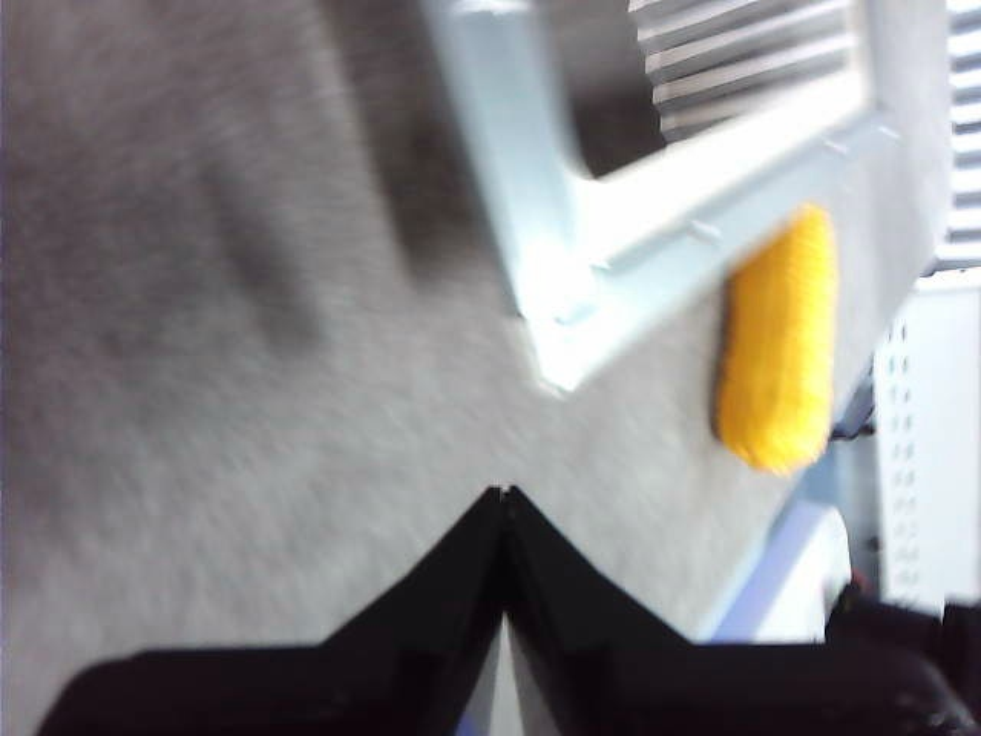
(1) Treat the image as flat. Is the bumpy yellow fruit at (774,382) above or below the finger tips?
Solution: above
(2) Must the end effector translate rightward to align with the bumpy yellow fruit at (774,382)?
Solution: yes
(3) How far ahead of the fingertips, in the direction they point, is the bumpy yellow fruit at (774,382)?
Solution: ~7.2 in
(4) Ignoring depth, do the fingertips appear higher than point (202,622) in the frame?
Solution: yes
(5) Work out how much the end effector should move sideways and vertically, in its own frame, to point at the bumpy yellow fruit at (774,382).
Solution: 4.7 in to the right / 1.7 in down
